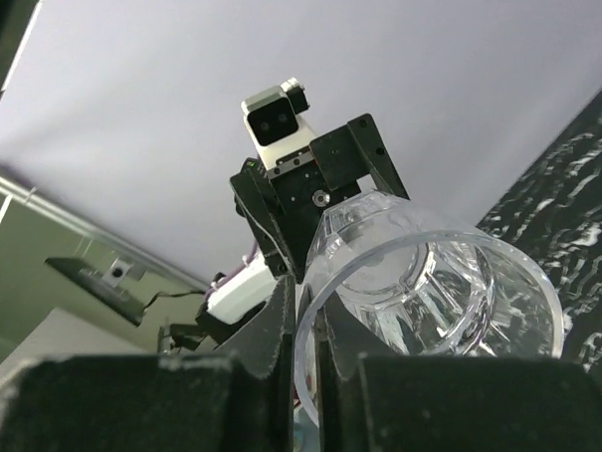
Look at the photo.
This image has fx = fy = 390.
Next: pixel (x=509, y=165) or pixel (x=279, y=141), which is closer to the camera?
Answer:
Pixel (x=279, y=141), it seems.
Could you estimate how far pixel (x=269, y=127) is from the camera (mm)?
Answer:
I'd say 363 mm.
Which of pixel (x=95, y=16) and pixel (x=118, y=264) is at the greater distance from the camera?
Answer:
pixel (x=118, y=264)
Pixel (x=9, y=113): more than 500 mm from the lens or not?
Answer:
yes
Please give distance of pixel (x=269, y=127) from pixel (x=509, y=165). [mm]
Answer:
My estimate is 657 mm.
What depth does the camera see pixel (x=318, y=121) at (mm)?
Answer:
That's 788 mm.
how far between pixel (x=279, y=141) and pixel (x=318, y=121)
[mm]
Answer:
approx 439 mm
